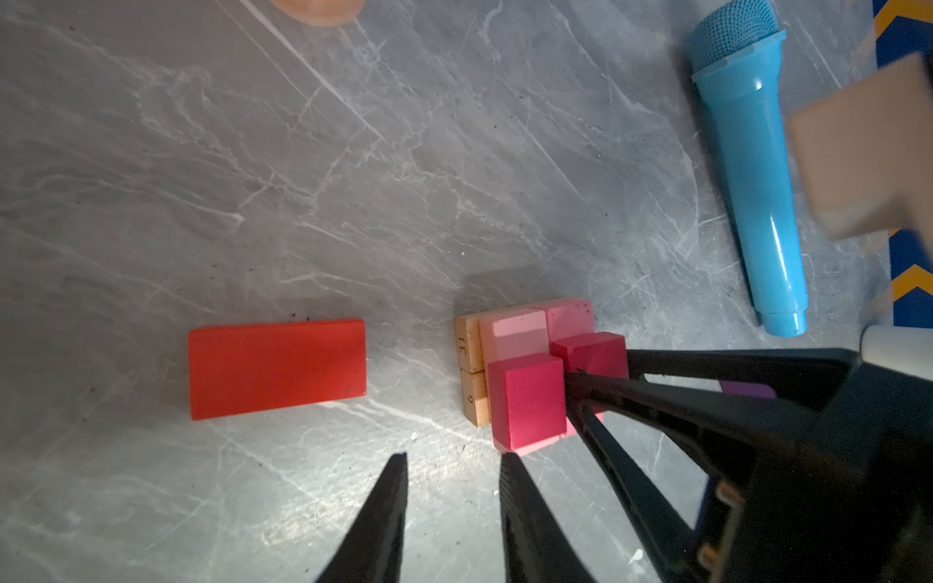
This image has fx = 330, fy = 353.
Say the move that gets the fingers lined up with the red brick. Answer: 66 millimetres left; 6 millimetres up
Say the move that gets the fingers lined up with the smooth blue plastic microphone. Answer: 217 millimetres right; 48 millimetres up
How far should I advance the hand so its fingertips are level with the red brick? Answer: about 37 millimetres
Estimate depth: the smooth blue plastic microphone. Answer: about 238 millimetres
